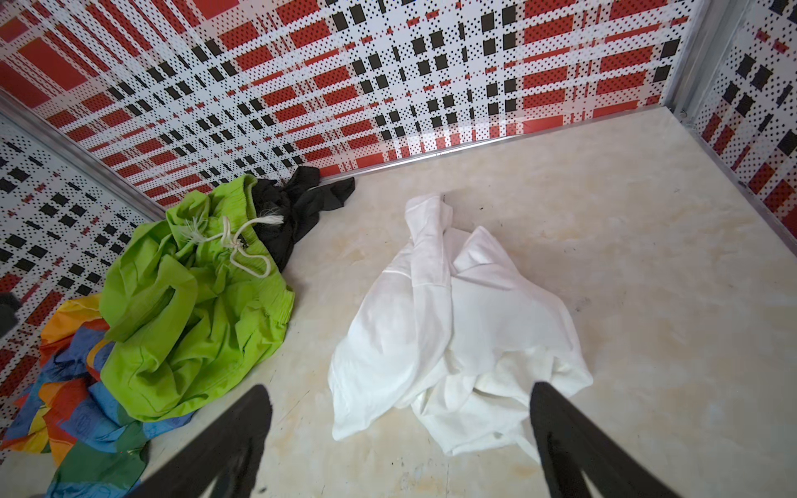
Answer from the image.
Counting only the direction the gripper points, the green garment at (194, 323) is ahead of the jaw tips by 10.1 inches.
Measured sideways from the fingers, the position of the green garment at (194, 323) is 11.8 inches left.
